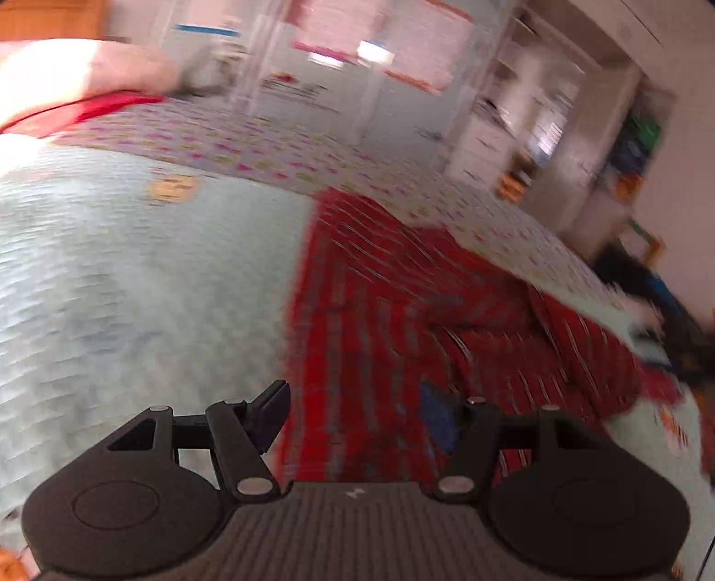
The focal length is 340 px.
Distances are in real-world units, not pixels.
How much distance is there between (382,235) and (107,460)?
47.8cm

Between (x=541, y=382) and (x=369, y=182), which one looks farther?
(x=369, y=182)

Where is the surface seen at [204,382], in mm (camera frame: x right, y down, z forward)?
(-116, 69, 236)

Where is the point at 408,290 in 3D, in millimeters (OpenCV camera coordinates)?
(61, 0, 409)

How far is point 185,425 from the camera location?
0.084 m

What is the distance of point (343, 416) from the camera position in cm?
23.9

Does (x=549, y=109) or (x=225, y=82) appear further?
(x=549, y=109)

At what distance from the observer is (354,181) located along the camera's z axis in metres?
0.765

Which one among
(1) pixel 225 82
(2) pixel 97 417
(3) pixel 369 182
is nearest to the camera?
(2) pixel 97 417

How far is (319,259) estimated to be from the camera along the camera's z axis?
1.327 ft

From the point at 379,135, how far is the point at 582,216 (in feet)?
5.408

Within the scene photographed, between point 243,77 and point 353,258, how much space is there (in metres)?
1.794

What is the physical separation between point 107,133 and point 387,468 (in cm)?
87.1

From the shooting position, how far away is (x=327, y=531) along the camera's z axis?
0.153ft

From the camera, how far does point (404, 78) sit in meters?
1.742

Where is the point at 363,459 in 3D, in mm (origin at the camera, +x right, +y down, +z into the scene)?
(4, 114, 214)

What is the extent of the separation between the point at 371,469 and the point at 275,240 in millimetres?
320

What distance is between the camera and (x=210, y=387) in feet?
0.767

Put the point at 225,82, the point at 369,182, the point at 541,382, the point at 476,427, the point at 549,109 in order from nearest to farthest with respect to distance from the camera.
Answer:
1. the point at 476,427
2. the point at 541,382
3. the point at 369,182
4. the point at 225,82
5. the point at 549,109

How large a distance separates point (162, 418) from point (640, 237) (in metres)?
2.399

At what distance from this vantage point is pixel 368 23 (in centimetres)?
153.0

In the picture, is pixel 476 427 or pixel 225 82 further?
pixel 225 82

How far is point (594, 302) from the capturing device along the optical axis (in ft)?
2.401
